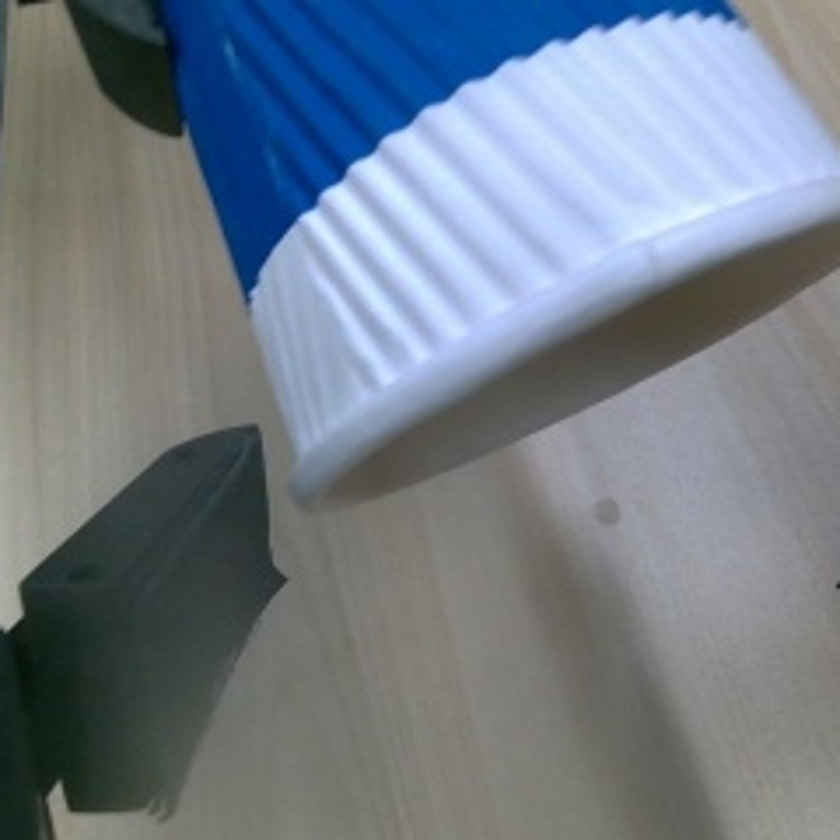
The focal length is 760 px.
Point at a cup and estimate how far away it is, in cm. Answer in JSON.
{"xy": [533, 183], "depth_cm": 6.0}
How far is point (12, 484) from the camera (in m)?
0.19
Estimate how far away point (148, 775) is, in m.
0.06
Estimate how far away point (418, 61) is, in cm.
6.5
